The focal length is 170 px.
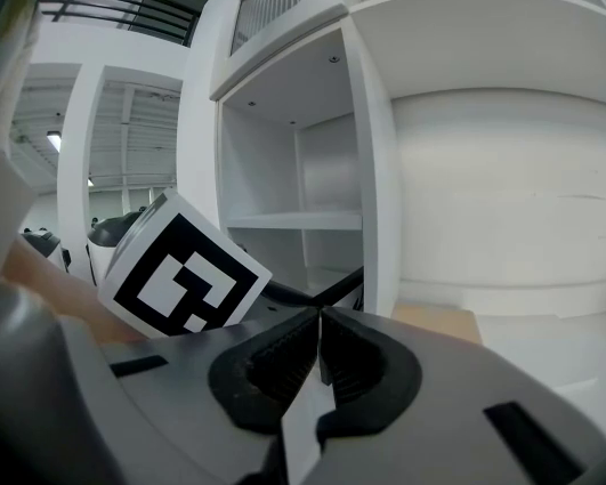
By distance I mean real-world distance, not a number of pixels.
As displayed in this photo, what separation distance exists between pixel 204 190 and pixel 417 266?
1.074 meters

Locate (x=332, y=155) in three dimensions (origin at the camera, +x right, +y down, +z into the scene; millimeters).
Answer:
(74, -225, 406)

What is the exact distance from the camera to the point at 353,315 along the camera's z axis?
95 millimetres

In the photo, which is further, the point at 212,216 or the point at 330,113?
the point at 212,216

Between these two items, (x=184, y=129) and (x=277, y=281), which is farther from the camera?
(x=184, y=129)

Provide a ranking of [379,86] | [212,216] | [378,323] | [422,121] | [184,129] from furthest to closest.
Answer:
[184,129] → [212,216] → [422,121] → [379,86] → [378,323]

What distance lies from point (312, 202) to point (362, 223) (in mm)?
336

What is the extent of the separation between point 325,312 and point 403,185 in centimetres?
34.9

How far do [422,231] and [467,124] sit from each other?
25.2 centimetres

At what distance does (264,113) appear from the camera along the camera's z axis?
0.320 m

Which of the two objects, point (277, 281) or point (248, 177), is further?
point (277, 281)

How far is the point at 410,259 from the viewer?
0.355m

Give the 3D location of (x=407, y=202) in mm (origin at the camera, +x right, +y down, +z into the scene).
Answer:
(231, -85, 330)

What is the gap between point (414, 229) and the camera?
335 mm

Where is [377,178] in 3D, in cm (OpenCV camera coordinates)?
(6.9, -5.9, 14.3)

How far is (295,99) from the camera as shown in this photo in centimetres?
27.6

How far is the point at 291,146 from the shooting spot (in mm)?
427

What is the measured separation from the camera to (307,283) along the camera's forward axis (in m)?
0.525

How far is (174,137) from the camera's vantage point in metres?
2.545

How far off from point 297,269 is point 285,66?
454mm

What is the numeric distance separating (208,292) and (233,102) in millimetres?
357

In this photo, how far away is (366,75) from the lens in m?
0.125

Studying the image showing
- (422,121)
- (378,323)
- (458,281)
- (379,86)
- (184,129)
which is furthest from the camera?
(184,129)
